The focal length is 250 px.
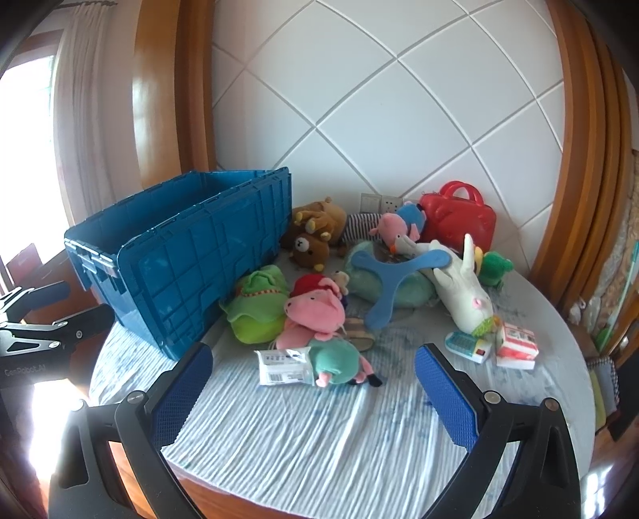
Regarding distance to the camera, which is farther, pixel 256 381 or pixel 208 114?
pixel 208 114

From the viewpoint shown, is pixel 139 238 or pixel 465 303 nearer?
pixel 139 238

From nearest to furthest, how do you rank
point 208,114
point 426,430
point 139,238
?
point 139,238, point 426,430, point 208,114

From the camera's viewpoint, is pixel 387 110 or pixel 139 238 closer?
pixel 139 238

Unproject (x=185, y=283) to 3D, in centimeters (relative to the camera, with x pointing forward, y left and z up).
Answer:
(39.0, 22.7, -2.0)

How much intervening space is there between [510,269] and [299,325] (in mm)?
672

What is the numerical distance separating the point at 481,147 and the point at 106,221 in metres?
1.259

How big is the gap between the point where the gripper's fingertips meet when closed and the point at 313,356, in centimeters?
31.0

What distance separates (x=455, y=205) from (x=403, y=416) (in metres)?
0.669

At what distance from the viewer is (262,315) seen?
0.461 m

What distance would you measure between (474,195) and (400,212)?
12.17 inches

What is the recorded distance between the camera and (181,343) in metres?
0.448

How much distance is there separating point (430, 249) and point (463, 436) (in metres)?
0.567

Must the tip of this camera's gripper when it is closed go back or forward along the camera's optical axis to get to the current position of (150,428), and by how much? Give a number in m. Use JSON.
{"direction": "back", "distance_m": 0.075}

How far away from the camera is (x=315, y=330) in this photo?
44.2 centimetres

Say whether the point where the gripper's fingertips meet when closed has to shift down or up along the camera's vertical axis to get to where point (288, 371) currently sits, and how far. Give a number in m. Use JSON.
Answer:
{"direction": "down", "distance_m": 0.138}

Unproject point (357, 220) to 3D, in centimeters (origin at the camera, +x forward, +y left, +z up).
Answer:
(81.6, -14.4, 17.6)

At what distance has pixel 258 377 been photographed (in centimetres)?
45.4

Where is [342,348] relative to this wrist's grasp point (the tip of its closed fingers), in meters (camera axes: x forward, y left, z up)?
(0.292, -0.048, -0.099)

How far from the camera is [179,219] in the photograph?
364 mm

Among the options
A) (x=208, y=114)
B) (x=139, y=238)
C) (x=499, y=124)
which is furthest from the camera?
(x=208, y=114)

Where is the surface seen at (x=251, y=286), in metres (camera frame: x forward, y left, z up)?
(0.524, 0.139, -0.031)

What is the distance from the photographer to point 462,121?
2.125 feet

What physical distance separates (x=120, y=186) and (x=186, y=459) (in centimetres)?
161.9

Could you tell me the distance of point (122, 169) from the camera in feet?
3.569

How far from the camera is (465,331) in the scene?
49.3 cm

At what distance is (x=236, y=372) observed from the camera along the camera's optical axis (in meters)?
0.459
